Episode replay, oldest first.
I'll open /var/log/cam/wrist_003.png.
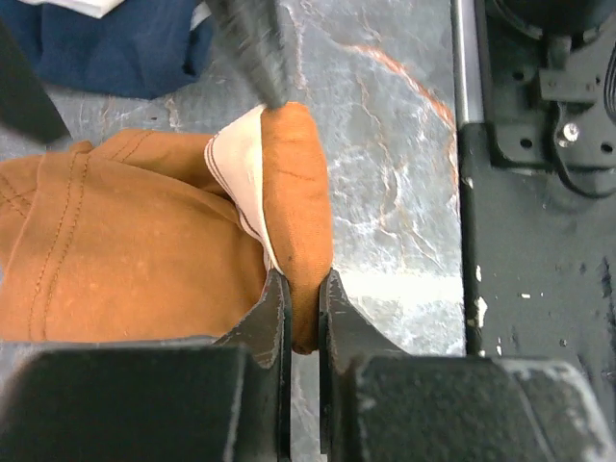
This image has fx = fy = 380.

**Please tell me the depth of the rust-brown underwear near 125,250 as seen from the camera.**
157 millimeters

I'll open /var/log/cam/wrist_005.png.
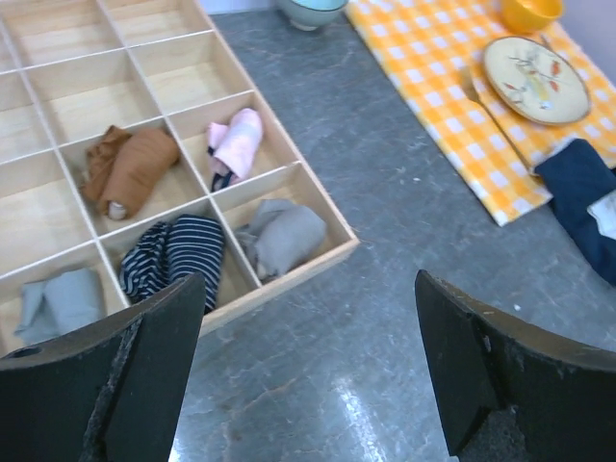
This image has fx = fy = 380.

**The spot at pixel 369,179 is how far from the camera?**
490 millimeters

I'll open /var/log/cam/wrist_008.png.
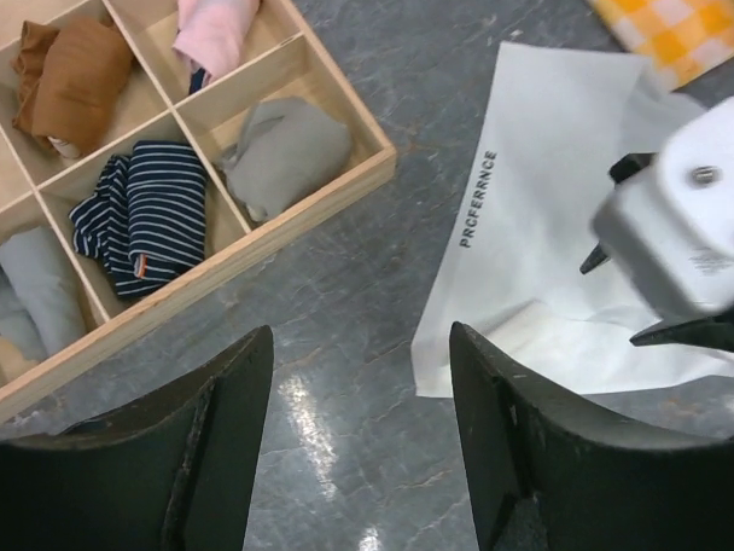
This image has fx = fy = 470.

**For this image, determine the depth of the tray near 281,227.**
324 millimeters

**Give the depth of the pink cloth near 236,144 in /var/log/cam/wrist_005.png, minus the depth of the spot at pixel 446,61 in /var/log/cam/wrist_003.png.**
199 millimeters

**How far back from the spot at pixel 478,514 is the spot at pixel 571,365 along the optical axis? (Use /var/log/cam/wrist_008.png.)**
232 millimeters

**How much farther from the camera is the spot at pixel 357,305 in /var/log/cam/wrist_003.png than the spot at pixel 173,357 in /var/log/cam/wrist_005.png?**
57 millimeters

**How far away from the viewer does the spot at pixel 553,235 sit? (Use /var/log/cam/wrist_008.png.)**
361 millimeters

